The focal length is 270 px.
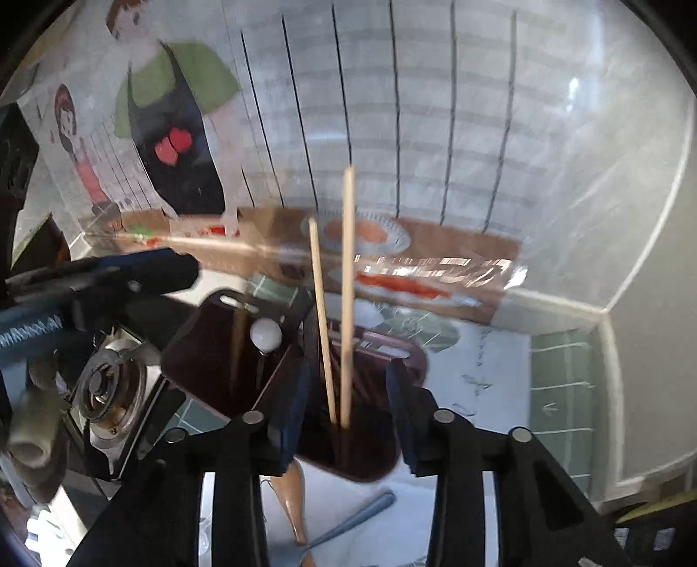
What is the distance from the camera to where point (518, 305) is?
0.244 m

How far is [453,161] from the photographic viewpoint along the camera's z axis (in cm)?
17.6

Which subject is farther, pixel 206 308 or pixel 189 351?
pixel 206 308

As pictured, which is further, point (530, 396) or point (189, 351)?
point (530, 396)

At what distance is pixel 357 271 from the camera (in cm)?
29.2

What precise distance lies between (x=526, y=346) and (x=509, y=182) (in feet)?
0.611

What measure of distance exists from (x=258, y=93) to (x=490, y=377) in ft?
1.147

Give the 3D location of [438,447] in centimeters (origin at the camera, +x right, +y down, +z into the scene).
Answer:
(2.8, 4.6, 6.9)

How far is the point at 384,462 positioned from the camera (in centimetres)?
12.1

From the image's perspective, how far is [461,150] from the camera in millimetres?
166

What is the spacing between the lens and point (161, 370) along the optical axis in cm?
16.6

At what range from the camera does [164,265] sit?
0.356 feet

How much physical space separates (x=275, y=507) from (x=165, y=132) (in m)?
0.421

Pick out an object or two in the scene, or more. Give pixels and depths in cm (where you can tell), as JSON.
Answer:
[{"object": "cartoon sticker", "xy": [174, 131], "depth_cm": 22.0}, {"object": "blue utensil", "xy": [353, 521], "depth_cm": 16.9}, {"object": "dark maroon utensil holder", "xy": [205, 349], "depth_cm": 18.7}, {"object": "brown wooden spoon", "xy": [293, 502], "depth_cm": 18.3}, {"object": "gas stove burner", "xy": [105, 388]}]

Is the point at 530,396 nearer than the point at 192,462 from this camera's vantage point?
No

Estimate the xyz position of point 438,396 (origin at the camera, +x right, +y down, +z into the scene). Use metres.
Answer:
(0.088, 0.097, 0.239)

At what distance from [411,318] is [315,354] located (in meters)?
0.154

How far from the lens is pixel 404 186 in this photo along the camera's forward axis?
8.22 inches
